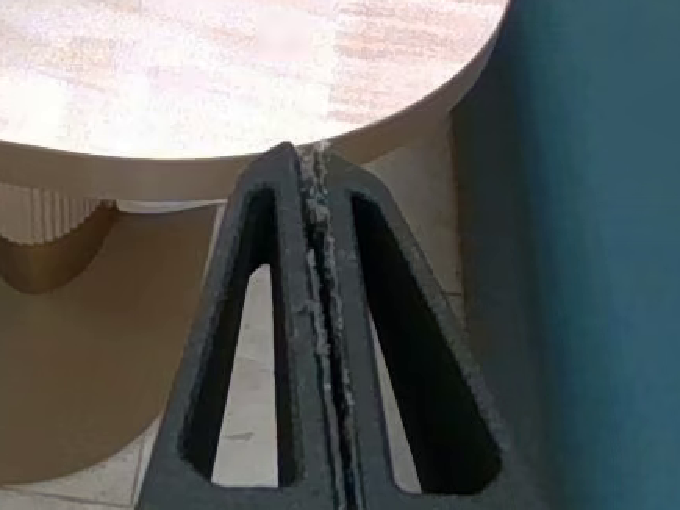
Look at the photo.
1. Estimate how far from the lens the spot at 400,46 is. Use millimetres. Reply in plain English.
In this image, the depth of the spot at 400,46 is roughly 368 millimetres.
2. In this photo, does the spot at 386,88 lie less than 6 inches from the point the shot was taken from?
no
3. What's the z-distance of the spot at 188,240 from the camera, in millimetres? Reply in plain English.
The distance between the lens and the spot at 188,240 is 1154 millimetres.
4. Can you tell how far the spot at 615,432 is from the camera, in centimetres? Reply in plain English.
In camera coordinates, the spot at 615,432 has a depth of 65.7 centimetres.
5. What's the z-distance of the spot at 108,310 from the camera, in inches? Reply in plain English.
In this image, the depth of the spot at 108,310 is roughly 42.4 inches.
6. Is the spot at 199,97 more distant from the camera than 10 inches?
yes
